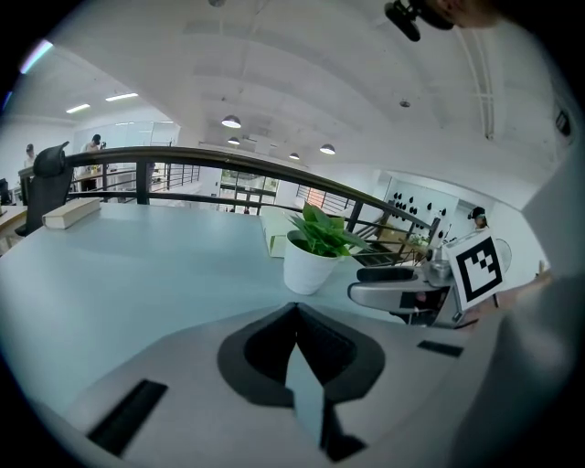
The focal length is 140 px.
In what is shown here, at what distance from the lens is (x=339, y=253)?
0.700 ft

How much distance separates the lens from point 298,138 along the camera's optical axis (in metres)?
5.347

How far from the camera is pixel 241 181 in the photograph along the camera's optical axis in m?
6.537

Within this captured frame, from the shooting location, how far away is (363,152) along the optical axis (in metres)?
3.901

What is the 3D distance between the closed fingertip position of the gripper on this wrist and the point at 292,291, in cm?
15.0

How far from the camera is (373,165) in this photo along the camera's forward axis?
12.010 ft

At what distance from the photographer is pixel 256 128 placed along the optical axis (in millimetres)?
4877

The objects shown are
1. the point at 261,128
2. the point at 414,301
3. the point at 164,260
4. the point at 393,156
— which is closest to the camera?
the point at 414,301

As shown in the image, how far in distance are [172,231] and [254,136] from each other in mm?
6486

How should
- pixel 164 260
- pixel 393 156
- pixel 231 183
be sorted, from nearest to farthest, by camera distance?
pixel 164 260 < pixel 393 156 < pixel 231 183

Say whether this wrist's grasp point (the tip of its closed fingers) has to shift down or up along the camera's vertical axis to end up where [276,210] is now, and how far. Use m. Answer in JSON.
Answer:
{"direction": "up", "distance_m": 0.151}

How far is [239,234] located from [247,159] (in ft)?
1.339

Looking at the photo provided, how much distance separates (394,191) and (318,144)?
3664 mm

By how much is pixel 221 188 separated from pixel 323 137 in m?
5.355

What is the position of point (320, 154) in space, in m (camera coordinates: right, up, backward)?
(1.300, 3.695, -5.733)

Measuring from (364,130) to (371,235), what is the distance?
11.609 feet

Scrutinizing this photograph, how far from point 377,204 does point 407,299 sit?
117.4cm

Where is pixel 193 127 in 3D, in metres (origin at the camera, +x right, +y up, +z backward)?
(-3.535, 3.847, -3.566)

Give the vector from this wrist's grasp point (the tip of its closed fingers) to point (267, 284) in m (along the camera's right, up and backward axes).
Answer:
(-0.054, -0.042, -0.140)

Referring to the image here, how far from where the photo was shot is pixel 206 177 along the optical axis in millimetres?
5795

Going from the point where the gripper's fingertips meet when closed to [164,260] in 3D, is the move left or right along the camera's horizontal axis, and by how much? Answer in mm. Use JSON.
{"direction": "left", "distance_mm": 264}

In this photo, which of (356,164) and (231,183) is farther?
(231,183)

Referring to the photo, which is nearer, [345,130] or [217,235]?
[217,235]

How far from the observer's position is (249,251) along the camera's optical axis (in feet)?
1.118

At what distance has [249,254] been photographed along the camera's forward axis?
1.076 feet

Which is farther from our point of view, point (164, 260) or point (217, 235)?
point (217, 235)

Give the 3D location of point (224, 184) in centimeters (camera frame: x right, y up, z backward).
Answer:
(-344.3, 257.3, -640.5)
